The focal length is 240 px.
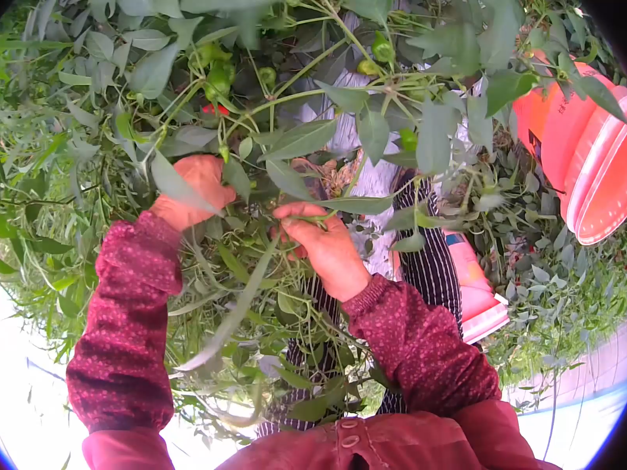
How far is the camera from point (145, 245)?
0.186 m

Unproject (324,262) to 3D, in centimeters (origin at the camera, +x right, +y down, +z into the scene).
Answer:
(1.1, 2.8, 24.5)

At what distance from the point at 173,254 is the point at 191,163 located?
0.345 ft

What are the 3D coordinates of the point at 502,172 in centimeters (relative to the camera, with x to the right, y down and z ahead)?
(55.8, -18.1, 53.0)

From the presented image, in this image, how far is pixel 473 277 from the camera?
1.710ft

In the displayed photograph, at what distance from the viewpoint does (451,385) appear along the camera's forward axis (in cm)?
19.3

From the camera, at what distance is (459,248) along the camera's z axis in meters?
0.587

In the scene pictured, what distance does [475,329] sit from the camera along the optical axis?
0.445 m

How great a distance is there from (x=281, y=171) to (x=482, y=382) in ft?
0.982

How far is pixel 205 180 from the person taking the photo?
0.795 ft

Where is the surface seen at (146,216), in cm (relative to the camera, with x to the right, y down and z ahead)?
(-16.7, -1.9, 20.0)

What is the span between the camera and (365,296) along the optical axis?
0.792 feet

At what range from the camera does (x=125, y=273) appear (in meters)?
0.176

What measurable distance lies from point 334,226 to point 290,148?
5.29 inches

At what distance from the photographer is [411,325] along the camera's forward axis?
8.92 inches
